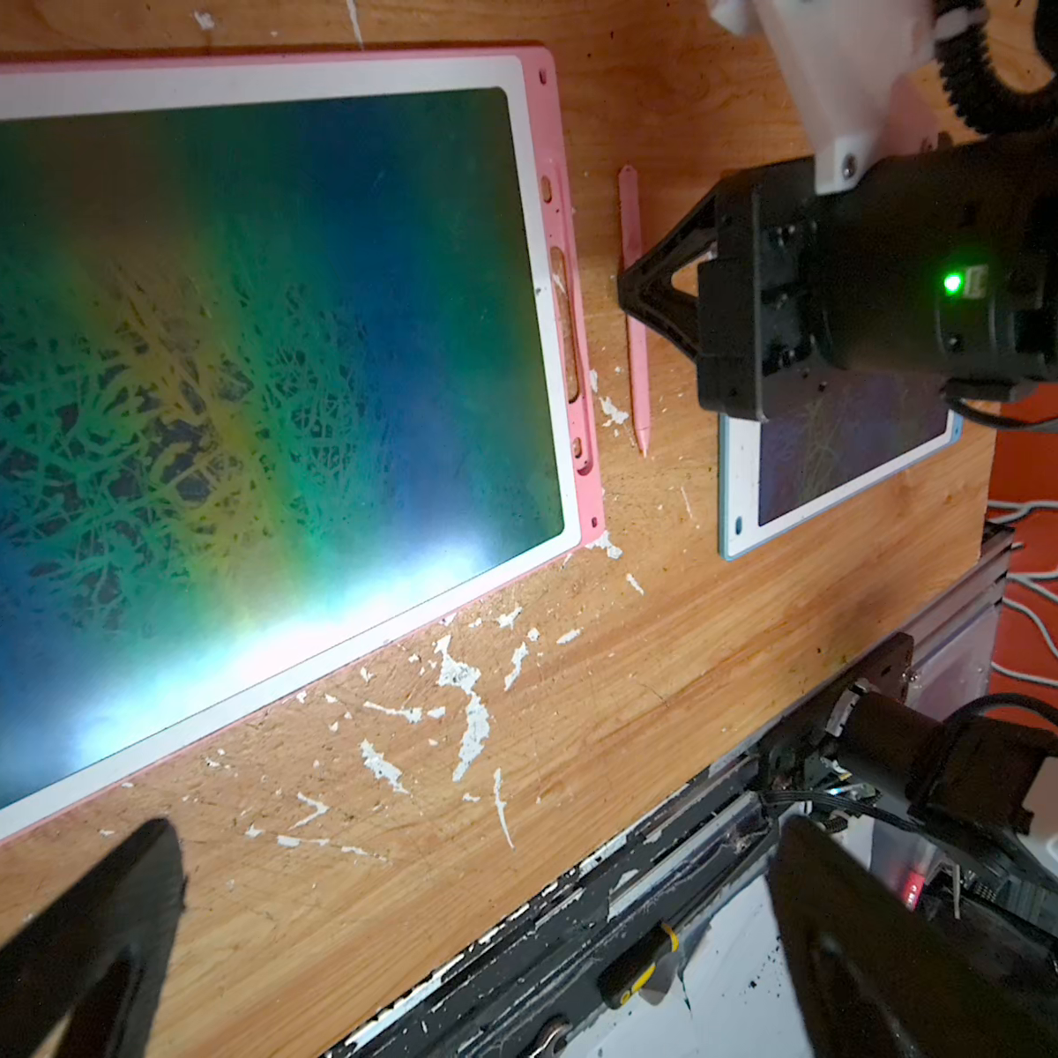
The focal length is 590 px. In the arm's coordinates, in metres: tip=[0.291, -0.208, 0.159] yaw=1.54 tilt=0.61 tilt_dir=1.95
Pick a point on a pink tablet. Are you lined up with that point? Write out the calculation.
Pink tablet: at (106, 402)
Where the gripper would land, going straight down: (260, 587)
Error right in the image ≈ -0.039 m
Error up in the image ≈ 0.062 m
Image right, in the arm's axes = (cos(yaw), sin(yaw)) = (cos(1.54), sin(1.54)) = (0.031, 1.000)
Image up, in the arm's axes = (-sin(yaw), cos(yaw)) = (-1.000, 0.031)
Move = error right · image right + error up · image up = -0.039 · (0.031, 1.000) + 0.062 · (-1.000, 0.031) = (-0.063, -0.037) m
Target = tip + move = (0.291, -0.208) + (-0.063, -0.037) = (0.228, -0.245) m
Distance to move = √((-0.063)² + (-0.037)²) = 0.073 m
Lined up (within 0.02 m)? 0.073 ≥ 0.02, so no
